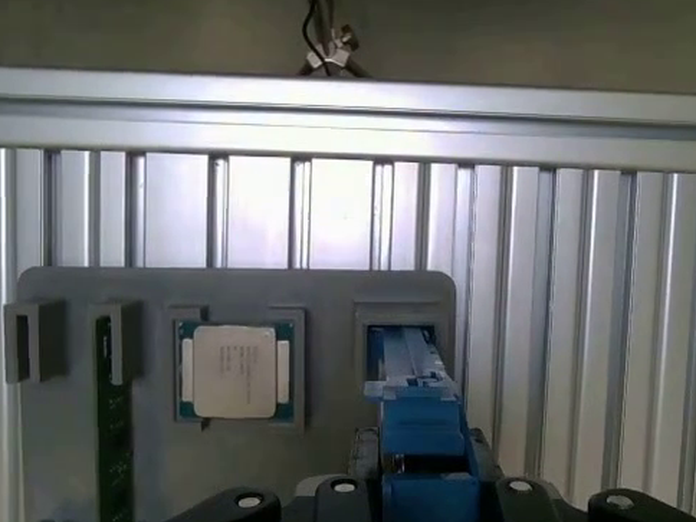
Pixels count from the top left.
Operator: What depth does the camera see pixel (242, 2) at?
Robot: 109.7 cm
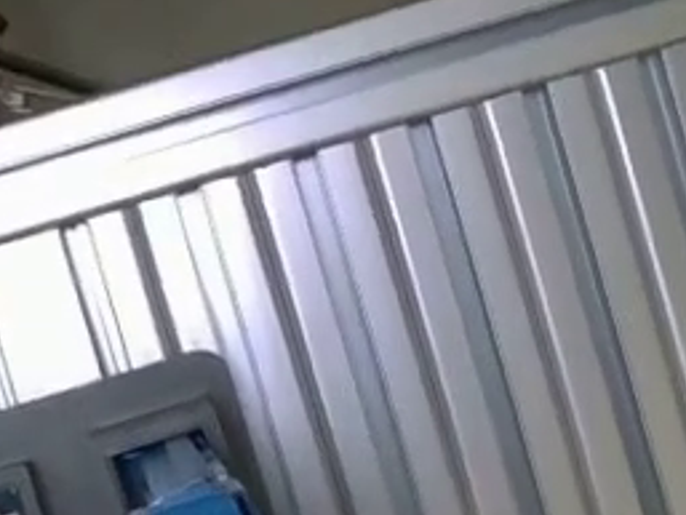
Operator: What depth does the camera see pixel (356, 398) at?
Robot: 35.3 cm
